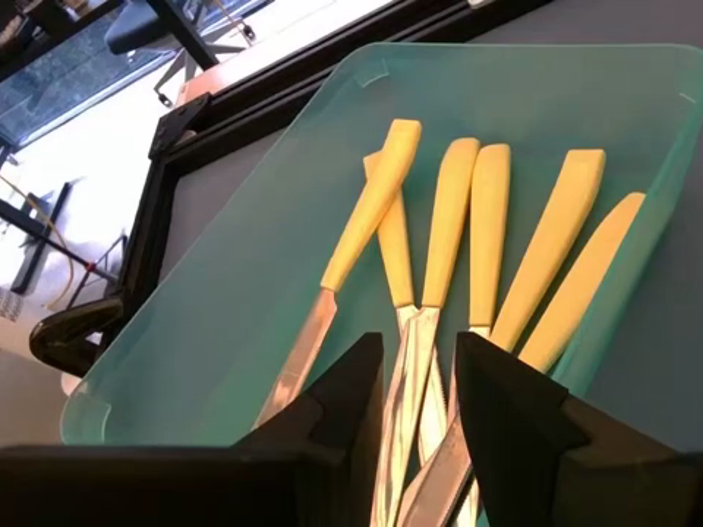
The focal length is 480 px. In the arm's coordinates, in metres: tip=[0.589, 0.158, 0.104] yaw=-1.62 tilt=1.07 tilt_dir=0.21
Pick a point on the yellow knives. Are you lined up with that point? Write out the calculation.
Yellow knives: pixel (478, 249)
Going straight down, the gripper lands at: (513, 462)
Error right in the picture ≈ 0.003 m
Error up in the picture ≈ 0.095 m
Picture right, in the arm's axes = (cos(yaw), sin(yaw)) = (cos(-1.62), sin(-1.62)) = (-0.049, -0.999)
Picture up, in the arm's axes = (-sin(yaw), cos(yaw)) = (0.999, -0.049)
Move = error right × picture right + error up × picture up = 0.003 × (-0.049, -0.999) + 0.095 × (0.999, -0.049) = (0.095, -0.008) m
Target = tip + move = (0.589, 0.158) + (0.095, -0.008) = (0.684, 0.150) m
Distance to move = √(0.095² + (-0.008)²) = 0.095 m
Lined up (within 0.02 m)? 0.095 ≥ 0.02, so no
